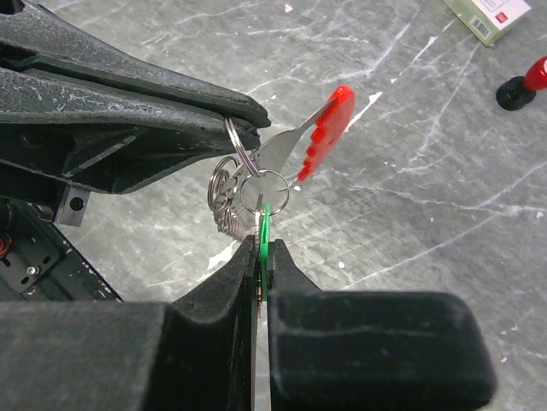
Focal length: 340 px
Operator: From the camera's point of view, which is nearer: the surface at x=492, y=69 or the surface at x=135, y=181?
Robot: Going with the surface at x=135, y=181.
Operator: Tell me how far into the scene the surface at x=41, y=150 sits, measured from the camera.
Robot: About 12.3 cm.
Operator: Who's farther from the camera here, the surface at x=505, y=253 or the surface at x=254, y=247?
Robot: The surface at x=505, y=253 is further away.
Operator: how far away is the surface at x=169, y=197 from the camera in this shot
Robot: The surface at x=169, y=197 sits about 43.5 cm away.
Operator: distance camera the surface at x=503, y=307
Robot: It's 41.4 cm away.
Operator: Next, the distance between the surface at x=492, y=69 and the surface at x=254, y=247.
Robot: Roughly 49.1 cm.
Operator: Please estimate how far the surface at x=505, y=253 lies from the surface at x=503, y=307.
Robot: That's roughly 6.7 cm.
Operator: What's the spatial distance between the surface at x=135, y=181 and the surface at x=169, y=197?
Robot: Around 30.4 cm, point to point.
